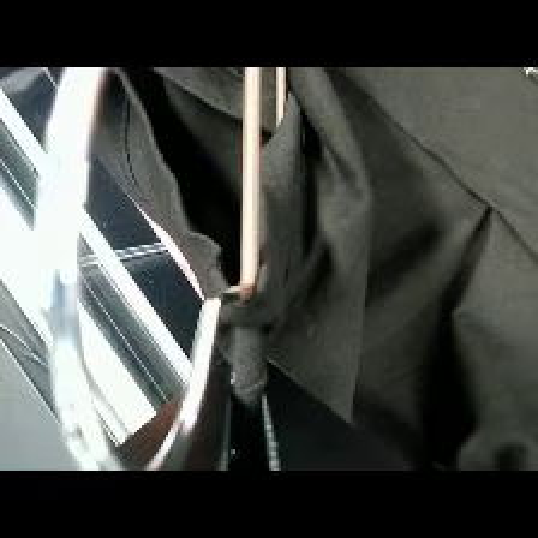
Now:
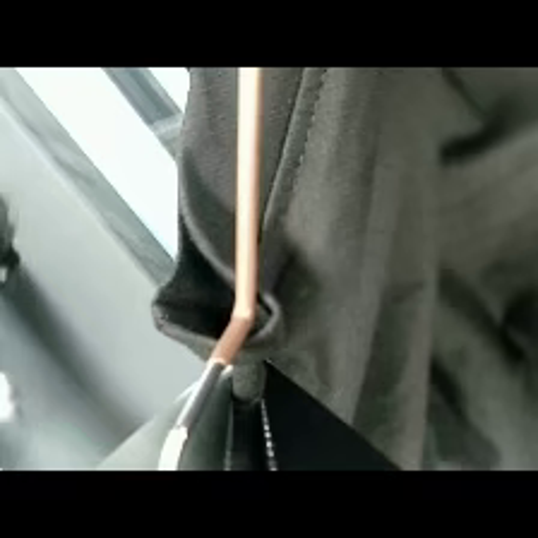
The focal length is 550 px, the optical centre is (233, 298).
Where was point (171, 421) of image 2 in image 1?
on the gripper
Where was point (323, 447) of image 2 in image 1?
on the gripper
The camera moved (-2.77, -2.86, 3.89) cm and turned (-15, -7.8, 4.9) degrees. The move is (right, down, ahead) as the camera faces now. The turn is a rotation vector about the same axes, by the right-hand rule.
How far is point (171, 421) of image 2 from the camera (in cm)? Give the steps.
In image 1: it moves with the camera, so can't triangulate
Depth ≈ 11.8 cm
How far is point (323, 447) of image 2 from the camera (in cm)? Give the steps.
In image 1: it moves with the camera, so can't triangulate
Depth ≈ 10.5 cm
